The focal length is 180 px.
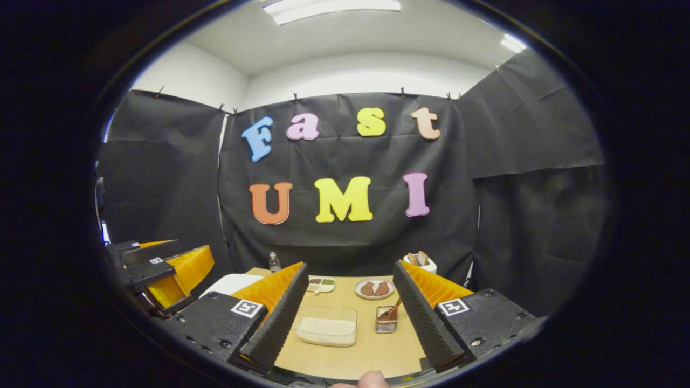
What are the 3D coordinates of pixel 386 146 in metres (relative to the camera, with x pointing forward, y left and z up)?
(1.144, -0.276, 0.404)

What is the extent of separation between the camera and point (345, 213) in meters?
1.104

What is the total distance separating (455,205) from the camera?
1.040 meters

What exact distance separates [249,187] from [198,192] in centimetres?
39.2

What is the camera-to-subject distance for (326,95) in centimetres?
116.2

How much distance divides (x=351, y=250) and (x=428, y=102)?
1474mm

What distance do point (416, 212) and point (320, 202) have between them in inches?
24.83

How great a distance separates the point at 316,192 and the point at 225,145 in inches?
32.70

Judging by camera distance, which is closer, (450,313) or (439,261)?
(450,313)

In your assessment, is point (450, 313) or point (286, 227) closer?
point (450, 313)

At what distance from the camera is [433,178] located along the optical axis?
3.517ft

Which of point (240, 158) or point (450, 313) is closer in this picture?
point (450, 313)

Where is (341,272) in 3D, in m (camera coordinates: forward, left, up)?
(1.045, 0.037, -0.556)

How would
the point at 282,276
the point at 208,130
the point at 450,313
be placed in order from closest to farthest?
the point at 450,313 < the point at 282,276 < the point at 208,130

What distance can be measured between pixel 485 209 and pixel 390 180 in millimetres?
717

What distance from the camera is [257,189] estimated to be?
42.37 inches

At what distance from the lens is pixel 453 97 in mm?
1189

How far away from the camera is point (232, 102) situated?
112.3cm

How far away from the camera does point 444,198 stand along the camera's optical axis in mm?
1061

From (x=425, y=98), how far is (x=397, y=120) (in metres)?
0.436

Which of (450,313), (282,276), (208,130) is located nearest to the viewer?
(450,313)

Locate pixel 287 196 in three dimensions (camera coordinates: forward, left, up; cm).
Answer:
(109.6, 39.4, 0.4)

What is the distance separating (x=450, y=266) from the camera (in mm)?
985
